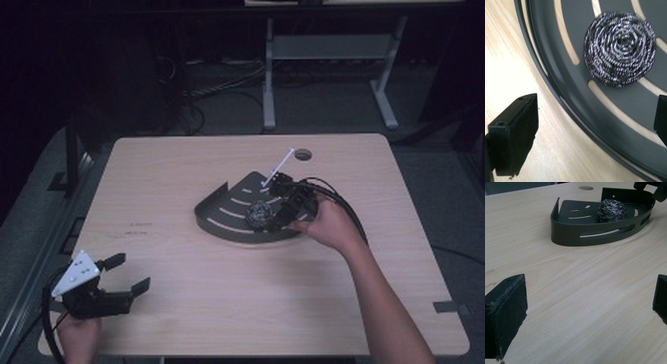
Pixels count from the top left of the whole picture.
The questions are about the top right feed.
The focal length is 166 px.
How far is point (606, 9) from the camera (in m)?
0.17
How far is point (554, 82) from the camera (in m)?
0.17
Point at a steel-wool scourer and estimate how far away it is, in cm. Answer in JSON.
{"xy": [620, 48], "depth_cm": 12.9}
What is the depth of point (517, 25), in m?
0.18
